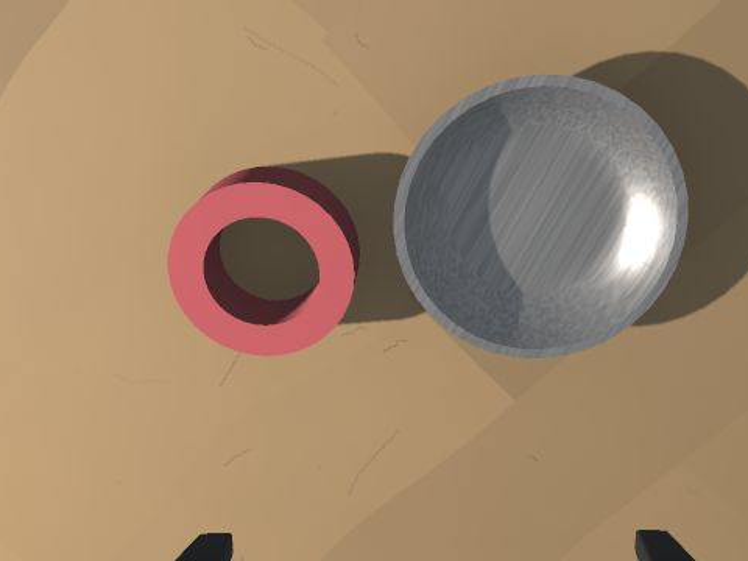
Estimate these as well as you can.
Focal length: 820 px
Laterally, the bowl near x=541, y=215 lies away from the gripper tips by 31 mm right.
To be level with the bowl near x=541, y=215, the gripper must still advance 115 mm.
To aim directly at the bowl near x=541, y=215, the end effector must shift, in its own camera frame, up.
In the pointing direction, the distance still to close between the jaws and the roll of tape near x=240, y=307 is 108 mm.
